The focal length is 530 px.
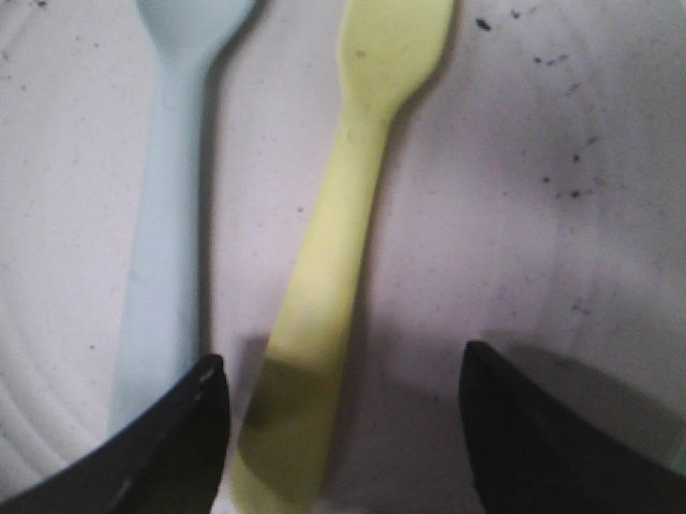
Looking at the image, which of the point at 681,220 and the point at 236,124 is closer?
the point at 681,220

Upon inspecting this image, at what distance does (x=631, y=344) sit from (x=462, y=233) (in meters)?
0.042

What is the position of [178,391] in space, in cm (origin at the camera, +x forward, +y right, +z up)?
(9.5, -2.9, -2.6)

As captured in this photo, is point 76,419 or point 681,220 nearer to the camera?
point 681,220

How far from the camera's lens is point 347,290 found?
119 mm

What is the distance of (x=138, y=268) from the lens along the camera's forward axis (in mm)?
124

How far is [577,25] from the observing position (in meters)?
0.117

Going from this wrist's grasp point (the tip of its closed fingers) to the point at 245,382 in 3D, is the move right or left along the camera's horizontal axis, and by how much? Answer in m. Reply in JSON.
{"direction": "left", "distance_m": 0.025}

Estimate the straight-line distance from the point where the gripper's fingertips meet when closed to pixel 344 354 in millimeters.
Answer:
8

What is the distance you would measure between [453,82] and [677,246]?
0.192ft

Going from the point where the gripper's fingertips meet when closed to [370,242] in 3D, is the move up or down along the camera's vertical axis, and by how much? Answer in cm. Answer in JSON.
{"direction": "up", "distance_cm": 3.2}

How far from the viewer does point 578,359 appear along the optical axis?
0.116 m

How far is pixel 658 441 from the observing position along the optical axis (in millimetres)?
116

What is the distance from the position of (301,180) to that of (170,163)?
0.031 m

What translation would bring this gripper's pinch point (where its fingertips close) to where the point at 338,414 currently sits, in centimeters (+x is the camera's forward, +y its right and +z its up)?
(0.8, -0.3, -0.8)

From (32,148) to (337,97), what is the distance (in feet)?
0.255

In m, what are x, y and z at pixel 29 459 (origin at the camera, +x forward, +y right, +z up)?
(0.135, -0.079, -0.055)

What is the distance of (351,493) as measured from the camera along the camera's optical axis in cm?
12.3

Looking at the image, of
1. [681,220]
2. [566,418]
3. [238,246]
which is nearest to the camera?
[566,418]

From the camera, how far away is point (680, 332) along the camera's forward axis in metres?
0.108

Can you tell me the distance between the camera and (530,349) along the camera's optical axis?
119mm

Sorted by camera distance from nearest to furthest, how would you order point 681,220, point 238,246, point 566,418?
point 566,418 → point 681,220 → point 238,246

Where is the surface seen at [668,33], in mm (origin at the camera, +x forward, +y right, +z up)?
(107, 66, 42)

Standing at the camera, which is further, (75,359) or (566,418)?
(75,359)

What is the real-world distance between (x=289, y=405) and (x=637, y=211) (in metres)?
0.085

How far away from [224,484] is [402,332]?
0.054 metres

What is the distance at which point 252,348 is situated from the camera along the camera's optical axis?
4.96 inches
